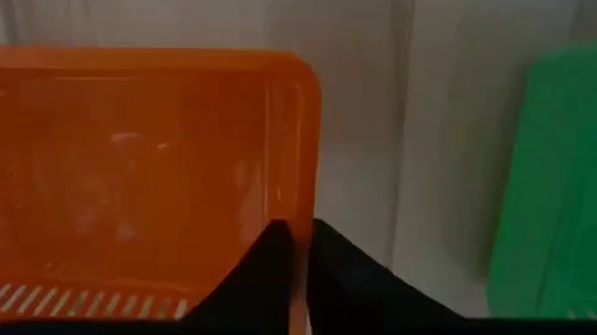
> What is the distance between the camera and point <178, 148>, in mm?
154 millimetres
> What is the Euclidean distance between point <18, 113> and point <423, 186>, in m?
0.158 metres
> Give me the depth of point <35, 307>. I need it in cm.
15.6 centimetres
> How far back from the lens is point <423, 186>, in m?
0.163 metres
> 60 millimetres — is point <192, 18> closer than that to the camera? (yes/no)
no
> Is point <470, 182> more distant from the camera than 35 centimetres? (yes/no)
no
